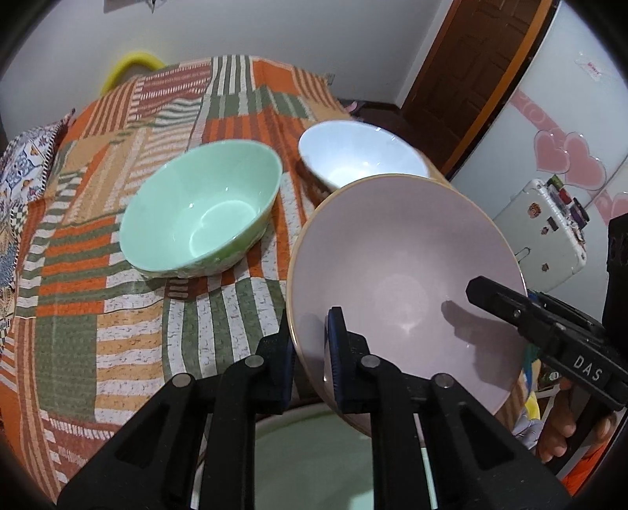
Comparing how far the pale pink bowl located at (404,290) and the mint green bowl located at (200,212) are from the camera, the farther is the mint green bowl.
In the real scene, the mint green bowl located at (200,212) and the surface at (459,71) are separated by 211 centimeters, point to point.
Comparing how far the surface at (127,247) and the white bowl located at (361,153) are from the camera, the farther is the white bowl located at (361,153).
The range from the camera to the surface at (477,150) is 99 centimeters.
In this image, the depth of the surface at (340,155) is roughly 27 centimeters.
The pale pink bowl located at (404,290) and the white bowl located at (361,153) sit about 19 centimeters from each other.
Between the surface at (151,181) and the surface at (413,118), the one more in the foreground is the surface at (151,181).
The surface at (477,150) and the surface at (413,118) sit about 108 centimeters from each other.
